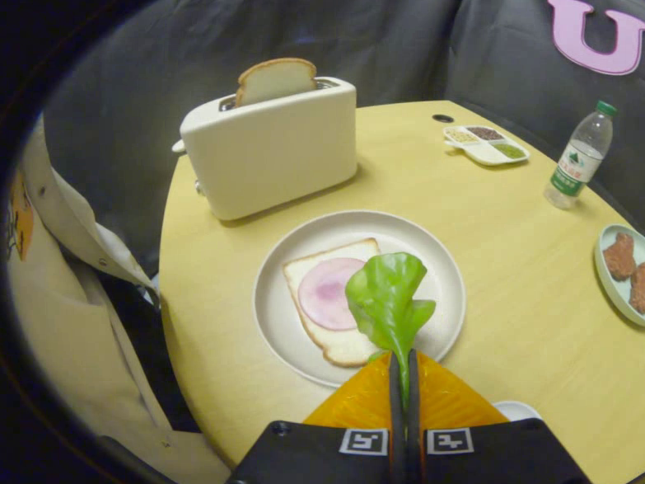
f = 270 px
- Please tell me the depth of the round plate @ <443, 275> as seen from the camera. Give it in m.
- 0.25 metres.
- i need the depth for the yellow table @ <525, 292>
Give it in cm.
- 24 centimetres.
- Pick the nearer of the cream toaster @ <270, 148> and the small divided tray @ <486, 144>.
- The cream toaster.
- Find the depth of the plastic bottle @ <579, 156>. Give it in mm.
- 240 millimetres.
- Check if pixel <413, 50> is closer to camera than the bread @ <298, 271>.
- No.
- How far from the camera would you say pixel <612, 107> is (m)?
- 0.15 metres.
